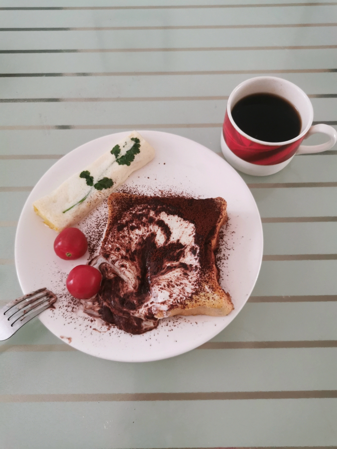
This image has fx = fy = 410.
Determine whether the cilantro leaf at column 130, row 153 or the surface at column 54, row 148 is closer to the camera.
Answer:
The cilantro leaf at column 130, row 153.
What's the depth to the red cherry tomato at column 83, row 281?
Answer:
About 35.3 cm.
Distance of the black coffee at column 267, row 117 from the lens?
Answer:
About 39.8 cm.
